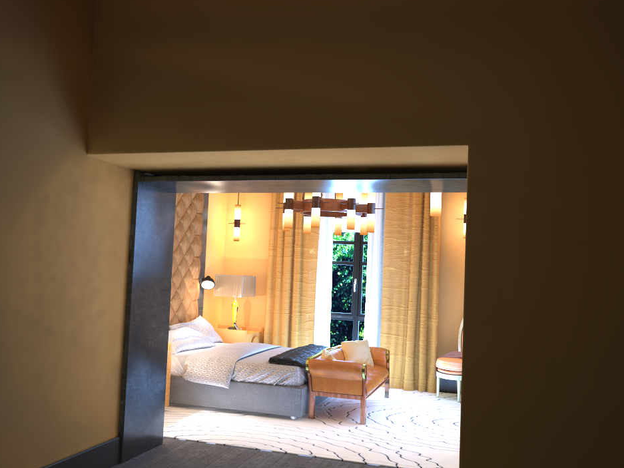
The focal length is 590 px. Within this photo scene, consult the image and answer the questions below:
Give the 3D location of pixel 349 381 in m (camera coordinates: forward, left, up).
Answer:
(5.86, -0.38, -1.48)

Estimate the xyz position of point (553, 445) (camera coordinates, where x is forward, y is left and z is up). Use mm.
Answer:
(3023, -1243, -1089)

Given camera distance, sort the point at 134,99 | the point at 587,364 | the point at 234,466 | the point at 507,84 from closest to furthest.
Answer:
the point at 587,364 → the point at 507,84 → the point at 134,99 → the point at 234,466

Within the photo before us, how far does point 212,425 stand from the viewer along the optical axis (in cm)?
553

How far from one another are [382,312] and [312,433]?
2881mm

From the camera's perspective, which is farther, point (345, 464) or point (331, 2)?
point (345, 464)

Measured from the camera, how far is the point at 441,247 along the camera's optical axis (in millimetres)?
7981

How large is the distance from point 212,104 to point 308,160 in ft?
2.29

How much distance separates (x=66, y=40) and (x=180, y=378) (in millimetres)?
3669

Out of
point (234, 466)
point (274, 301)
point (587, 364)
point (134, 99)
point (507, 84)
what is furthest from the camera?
point (274, 301)

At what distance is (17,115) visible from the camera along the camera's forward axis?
340 cm

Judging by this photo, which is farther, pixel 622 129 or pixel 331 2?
pixel 331 2

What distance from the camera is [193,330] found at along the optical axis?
282 inches

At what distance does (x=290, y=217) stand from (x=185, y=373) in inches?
77.2

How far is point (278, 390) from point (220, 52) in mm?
3462

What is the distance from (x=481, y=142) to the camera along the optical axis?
10.7ft

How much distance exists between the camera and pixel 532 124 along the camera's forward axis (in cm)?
319

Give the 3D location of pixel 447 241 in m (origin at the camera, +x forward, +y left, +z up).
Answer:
(7.97, -1.82, -0.10)

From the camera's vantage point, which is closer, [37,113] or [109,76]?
[37,113]

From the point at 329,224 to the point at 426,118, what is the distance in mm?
5043

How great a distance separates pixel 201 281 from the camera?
8.08m

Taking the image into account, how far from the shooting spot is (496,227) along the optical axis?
10.5ft

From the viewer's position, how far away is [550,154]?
3150 mm
